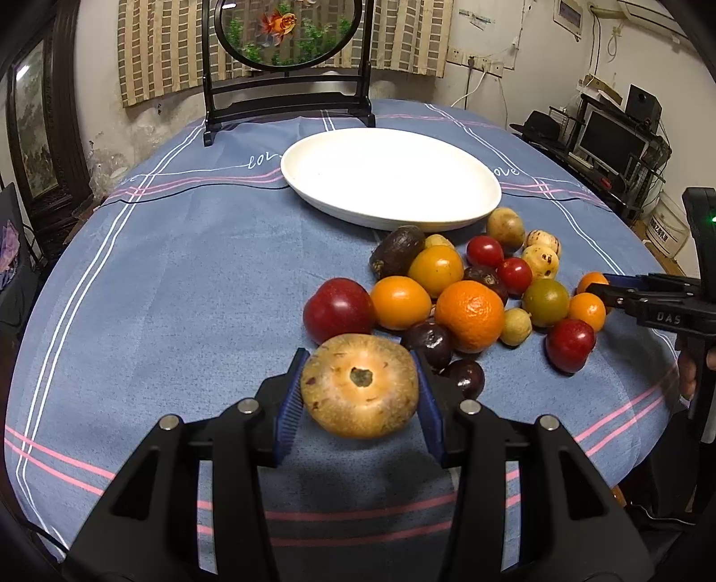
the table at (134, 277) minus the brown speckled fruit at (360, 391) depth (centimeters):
9.8
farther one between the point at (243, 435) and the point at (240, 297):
point at (240, 297)
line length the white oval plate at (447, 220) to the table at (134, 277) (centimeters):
28.1
